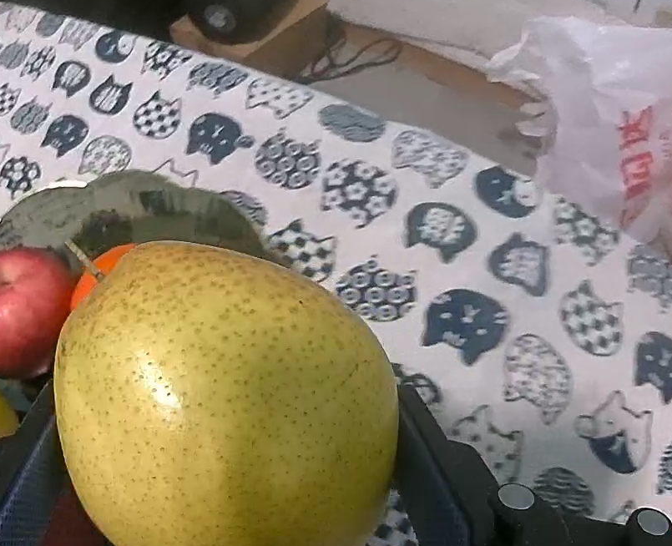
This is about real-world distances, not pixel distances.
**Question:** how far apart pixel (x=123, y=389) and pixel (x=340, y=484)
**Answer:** Looks like 39mm.

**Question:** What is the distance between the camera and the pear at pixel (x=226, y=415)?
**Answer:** Looks like 74mm.

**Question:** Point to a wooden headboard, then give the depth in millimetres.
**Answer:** I can't see the wooden headboard here.

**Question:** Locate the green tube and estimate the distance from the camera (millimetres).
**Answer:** I don't see the green tube anywhere in the frame.

